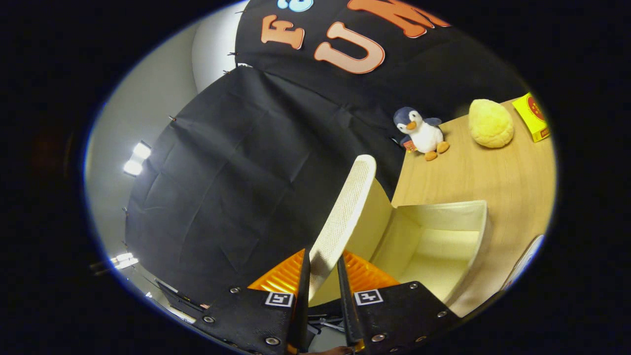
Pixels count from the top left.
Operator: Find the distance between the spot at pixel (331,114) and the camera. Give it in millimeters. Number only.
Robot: 884
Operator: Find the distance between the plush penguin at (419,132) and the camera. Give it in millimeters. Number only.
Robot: 451
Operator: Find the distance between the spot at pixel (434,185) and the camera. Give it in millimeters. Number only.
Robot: 435
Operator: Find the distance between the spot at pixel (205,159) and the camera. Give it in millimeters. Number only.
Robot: 631
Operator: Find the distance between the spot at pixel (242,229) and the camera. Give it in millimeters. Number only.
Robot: 628
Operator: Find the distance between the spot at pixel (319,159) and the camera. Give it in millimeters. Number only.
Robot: 843
